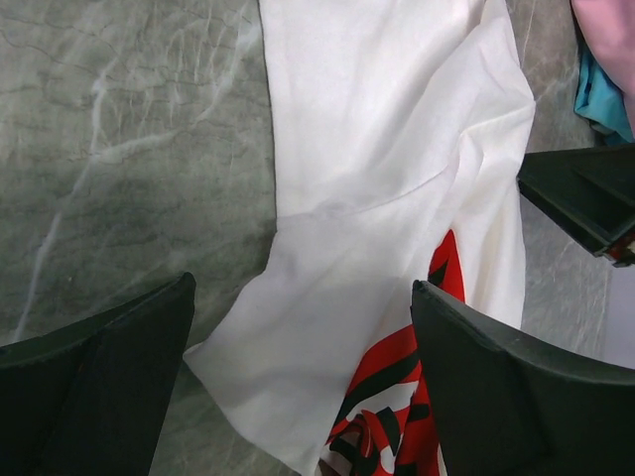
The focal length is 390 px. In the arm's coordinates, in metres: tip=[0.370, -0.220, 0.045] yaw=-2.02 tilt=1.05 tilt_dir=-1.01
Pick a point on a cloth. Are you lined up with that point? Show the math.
Cloth: pixel (402, 101)
Where the gripper would land if lowered vertically: (282, 282)
Gap right in the picture ≈ 0.081 m
Gap up in the picture ≈ 0.089 m
Picture right, in the arm's axes = (cos(yaw), sin(yaw)) = (cos(-2.02), sin(-2.02)) = (-0.434, -0.901)
Picture up, in the arm's axes = (-sin(yaw), cos(yaw)) = (0.901, -0.434)
Move = gap right × picture right + gap up × picture up = 0.081 × (-0.434, -0.901) + 0.089 × (0.901, -0.434) = (0.045, -0.112) m
New position = tip + move = (0.370, -0.220) + (0.045, -0.112) = (0.415, -0.332) m
Distance to move = √(0.045² + (-0.112)²) = 0.121 m
Lined up (within 0.02 m)? 0.121 ≥ 0.02, so no
